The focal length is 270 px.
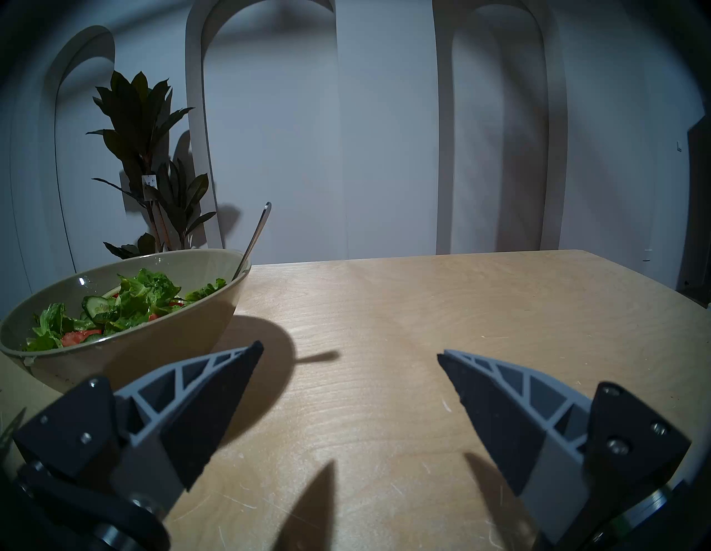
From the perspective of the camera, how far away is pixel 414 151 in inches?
53.48

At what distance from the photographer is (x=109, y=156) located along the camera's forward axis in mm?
1458

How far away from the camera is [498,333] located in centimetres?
27.0

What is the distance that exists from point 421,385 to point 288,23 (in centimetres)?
189.8

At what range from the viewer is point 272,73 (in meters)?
1.38

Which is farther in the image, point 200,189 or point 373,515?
point 200,189

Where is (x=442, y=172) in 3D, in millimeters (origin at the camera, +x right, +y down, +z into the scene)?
(544, -618, 1573)

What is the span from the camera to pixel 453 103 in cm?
145.5

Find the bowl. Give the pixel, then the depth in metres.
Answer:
[155,343], 0.139 metres

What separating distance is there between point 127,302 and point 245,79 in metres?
1.71

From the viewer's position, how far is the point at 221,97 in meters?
1.41

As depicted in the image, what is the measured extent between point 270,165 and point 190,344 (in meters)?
1.58

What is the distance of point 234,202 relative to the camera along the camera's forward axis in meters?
1.61

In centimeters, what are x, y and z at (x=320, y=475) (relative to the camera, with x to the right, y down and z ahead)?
(-1.8, 11.4, 14.4)

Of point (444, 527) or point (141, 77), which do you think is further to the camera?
point (141, 77)

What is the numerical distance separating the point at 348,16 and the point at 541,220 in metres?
1.66

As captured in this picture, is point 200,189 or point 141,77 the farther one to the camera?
point 200,189

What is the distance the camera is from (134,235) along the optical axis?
1.45 meters
